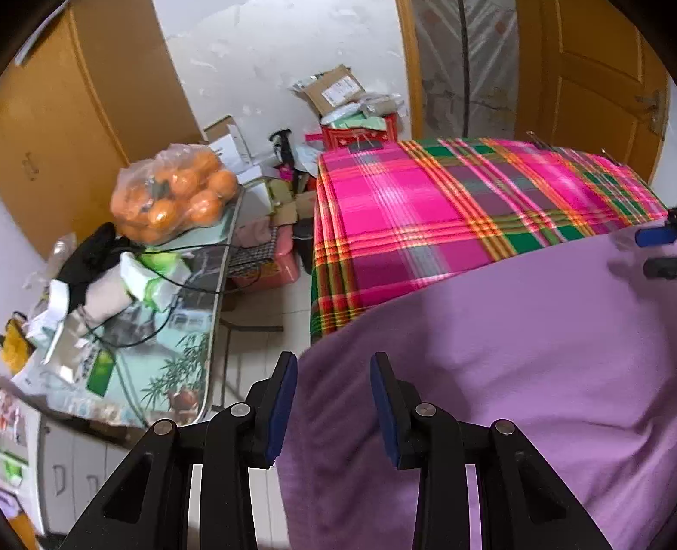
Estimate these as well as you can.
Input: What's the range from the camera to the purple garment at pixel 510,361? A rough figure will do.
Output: 131 millimeters
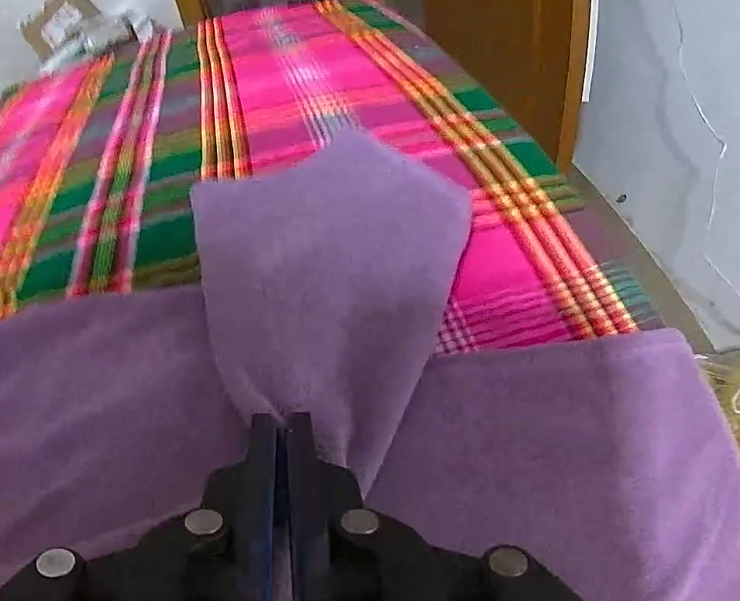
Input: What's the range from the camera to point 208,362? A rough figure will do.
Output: 166 millimeters
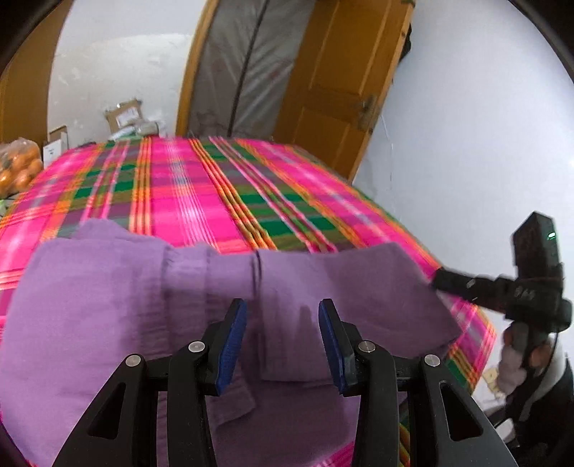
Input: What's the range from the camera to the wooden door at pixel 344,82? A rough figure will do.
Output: 941 millimeters
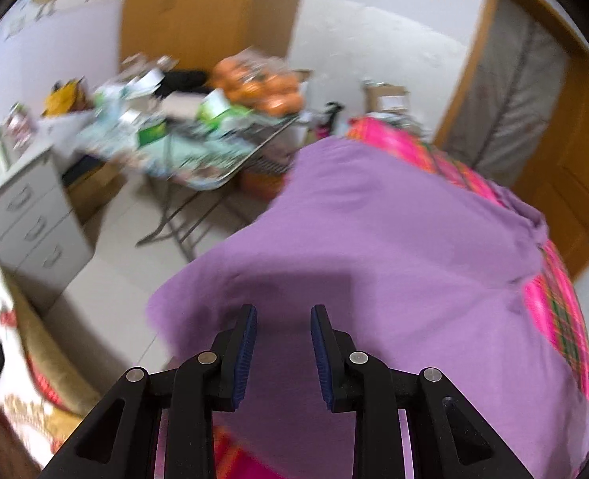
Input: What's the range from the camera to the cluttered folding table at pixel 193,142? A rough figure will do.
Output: 513 millimeters
